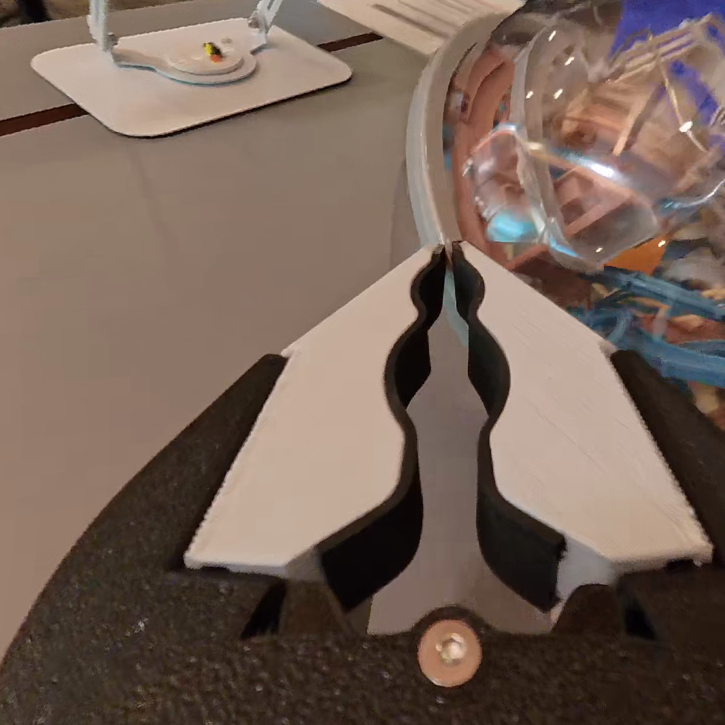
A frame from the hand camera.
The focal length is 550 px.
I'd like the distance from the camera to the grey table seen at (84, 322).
0.305 m
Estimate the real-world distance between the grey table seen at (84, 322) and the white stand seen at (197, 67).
0.282 m
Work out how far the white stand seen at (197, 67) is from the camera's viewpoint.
0.469 m
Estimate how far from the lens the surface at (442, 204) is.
0.153 m
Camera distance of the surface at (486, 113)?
0.160 m
